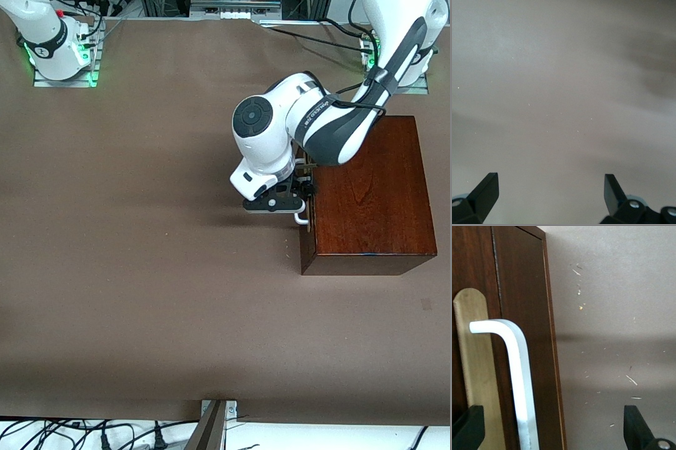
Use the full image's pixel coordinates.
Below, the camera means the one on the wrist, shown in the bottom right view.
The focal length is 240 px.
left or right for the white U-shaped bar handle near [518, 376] Left
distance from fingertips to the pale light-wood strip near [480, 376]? Roughly 5.6 cm
